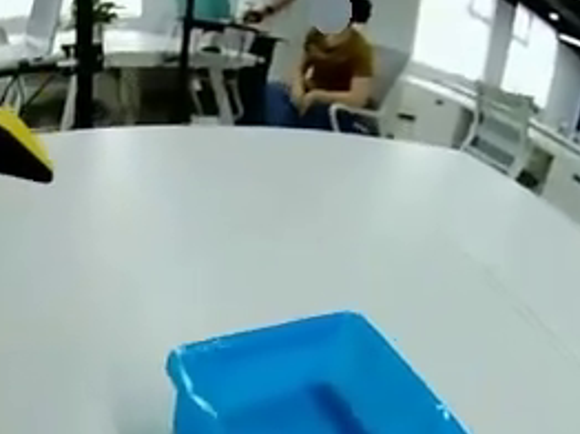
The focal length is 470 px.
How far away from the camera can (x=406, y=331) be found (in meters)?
0.36

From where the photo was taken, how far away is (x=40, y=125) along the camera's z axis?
1879 mm

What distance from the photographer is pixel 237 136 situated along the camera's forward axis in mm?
759

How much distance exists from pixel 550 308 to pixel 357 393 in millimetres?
356

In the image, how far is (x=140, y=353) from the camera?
0.27 metres

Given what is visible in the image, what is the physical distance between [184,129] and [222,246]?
1.280 ft

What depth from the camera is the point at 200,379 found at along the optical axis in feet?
0.70

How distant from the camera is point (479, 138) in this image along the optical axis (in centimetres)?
286.4

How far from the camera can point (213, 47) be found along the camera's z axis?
7.343ft

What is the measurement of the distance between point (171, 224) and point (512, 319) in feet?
1.15

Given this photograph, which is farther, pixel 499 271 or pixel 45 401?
pixel 499 271

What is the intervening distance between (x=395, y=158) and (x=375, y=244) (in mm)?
418

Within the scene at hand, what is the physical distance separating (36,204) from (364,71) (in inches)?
74.59

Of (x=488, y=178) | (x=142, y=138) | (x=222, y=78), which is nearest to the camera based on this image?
(x=142, y=138)

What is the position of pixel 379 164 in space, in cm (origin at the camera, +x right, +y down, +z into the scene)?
(15.5, -9.3, 79.2)

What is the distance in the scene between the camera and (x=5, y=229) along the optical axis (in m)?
0.37

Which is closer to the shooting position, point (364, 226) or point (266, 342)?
point (266, 342)

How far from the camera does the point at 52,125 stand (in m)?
1.89

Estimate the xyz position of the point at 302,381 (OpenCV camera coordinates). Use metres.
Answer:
(0.009, 0.096, 0.265)

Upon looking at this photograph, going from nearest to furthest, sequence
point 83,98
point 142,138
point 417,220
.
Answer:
point 417,220, point 142,138, point 83,98

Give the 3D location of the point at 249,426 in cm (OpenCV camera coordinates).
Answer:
(-1.9, 11.2, 23.4)

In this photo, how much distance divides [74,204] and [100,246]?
9.2 cm

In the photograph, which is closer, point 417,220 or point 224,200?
point 224,200
